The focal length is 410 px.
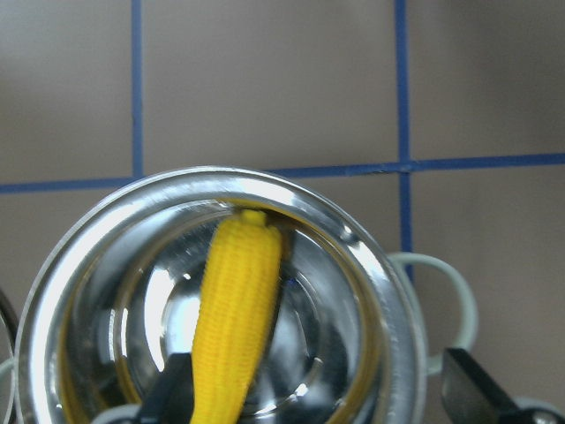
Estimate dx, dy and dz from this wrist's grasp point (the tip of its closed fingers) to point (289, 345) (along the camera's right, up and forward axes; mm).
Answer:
(-8, -48, 169)

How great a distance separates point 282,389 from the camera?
32.6 centimetres

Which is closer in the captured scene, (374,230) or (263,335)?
(263,335)

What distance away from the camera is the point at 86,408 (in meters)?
0.263

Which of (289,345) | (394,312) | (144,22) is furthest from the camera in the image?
(144,22)

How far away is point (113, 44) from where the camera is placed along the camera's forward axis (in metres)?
0.388

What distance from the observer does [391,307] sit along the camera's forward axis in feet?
0.763

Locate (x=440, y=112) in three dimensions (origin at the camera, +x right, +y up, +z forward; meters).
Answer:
(0.138, 0.089, 0.361)

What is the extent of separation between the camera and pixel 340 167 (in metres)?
0.366

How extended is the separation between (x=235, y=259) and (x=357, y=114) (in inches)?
7.00

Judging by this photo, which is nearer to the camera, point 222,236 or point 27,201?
point 222,236

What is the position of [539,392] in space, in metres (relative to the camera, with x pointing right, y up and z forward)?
(0.217, -0.152, 0.345)

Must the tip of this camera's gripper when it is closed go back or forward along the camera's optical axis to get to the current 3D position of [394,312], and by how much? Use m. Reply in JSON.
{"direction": "forward", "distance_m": 0.072}

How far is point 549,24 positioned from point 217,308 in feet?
1.207

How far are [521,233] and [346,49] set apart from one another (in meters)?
0.222

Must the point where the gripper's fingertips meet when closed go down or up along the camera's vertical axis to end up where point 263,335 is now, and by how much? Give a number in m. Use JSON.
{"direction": "down", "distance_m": 0.029}

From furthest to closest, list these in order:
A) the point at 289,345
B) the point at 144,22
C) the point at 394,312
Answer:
1. the point at 144,22
2. the point at 289,345
3. the point at 394,312

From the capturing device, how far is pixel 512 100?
0.356 m

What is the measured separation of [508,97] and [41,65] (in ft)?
1.422

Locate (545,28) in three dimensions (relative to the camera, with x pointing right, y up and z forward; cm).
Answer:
(22.8, 16.1, 35.5)

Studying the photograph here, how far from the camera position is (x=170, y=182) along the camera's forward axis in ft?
0.829

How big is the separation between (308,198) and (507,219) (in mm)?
211

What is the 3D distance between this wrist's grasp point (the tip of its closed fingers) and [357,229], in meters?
0.093

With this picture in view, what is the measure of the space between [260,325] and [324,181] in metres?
0.144

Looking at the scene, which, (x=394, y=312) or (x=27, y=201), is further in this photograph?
(x=27, y=201)

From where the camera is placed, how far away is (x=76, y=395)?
0.849ft

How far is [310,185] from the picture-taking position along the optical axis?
1.209 feet
